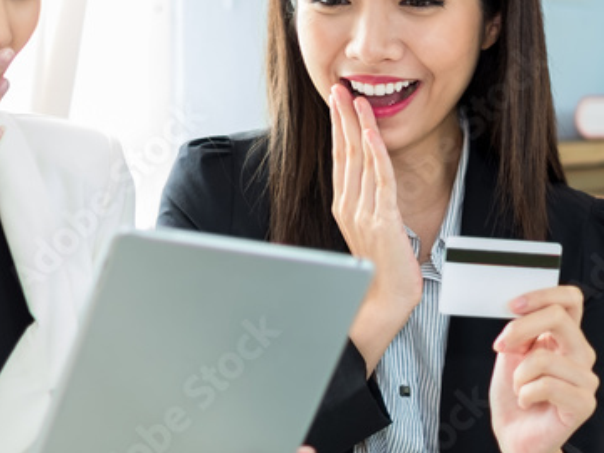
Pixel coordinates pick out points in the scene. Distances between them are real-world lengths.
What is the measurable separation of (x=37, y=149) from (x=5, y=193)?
10 cm

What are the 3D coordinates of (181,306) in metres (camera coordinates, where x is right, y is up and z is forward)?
(-0.08, -0.06, 1.11)

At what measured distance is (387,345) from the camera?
1.82 metres

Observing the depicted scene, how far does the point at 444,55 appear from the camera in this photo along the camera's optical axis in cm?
184

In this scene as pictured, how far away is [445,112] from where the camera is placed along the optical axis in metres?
1.91

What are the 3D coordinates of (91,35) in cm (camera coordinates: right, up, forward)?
(-37, 33, 272)

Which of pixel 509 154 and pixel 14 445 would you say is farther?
pixel 509 154

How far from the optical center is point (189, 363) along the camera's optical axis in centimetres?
115

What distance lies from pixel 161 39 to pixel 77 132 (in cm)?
108

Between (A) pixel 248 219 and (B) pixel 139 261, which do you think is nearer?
(B) pixel 139 261

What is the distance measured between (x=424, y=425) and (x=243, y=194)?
35 centimetres

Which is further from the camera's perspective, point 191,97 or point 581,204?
point 191,97

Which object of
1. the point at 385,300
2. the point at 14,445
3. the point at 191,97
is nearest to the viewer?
the point at 14,445

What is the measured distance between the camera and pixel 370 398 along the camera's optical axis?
169cm

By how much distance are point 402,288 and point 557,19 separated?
5.66 feet

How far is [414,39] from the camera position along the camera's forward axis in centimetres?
182

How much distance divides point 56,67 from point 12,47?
1.02 metres

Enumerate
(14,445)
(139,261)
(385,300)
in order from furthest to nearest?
(385,300), (14,445), (139,261)

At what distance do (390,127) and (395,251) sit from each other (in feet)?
0.55

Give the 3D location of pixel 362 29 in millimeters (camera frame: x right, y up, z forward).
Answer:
(69, 228, 1821)

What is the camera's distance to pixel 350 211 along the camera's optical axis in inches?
70.1

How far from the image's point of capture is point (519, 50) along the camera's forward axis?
1.92 m

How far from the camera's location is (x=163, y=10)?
275cm
